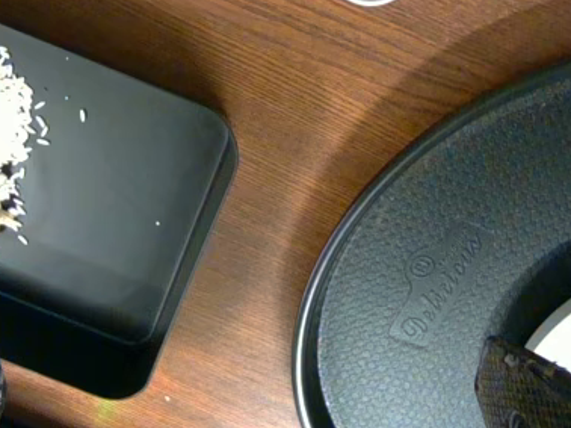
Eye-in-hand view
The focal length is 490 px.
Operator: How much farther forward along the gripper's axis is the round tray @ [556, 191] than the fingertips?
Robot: 0.16 meters
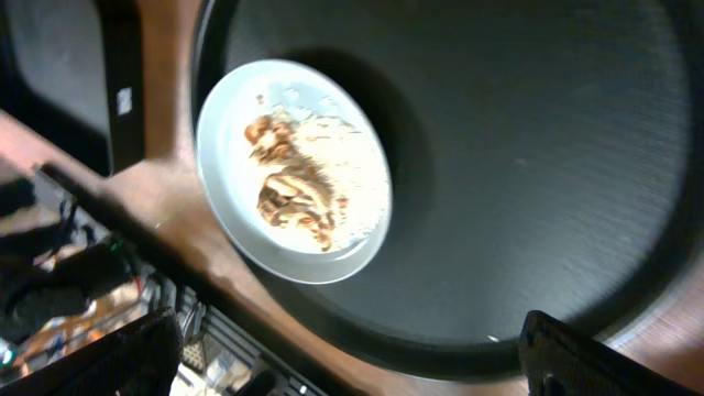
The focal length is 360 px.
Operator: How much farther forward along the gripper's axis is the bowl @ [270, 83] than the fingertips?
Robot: 0.22 meters
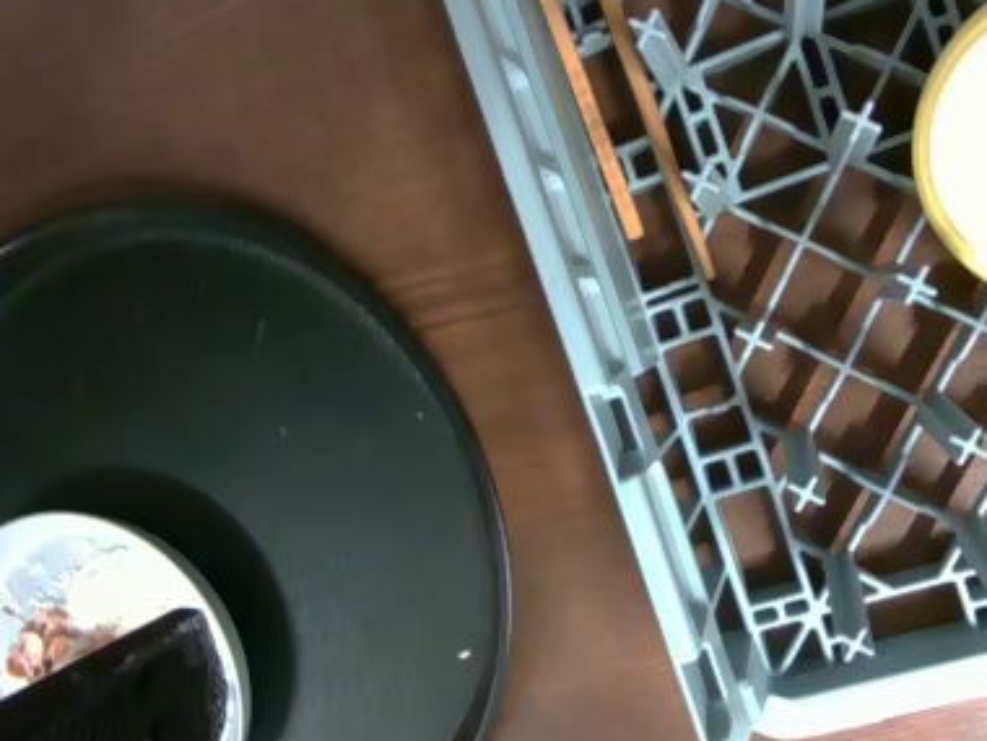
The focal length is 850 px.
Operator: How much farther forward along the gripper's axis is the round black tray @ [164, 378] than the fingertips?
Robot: 0.31 meters
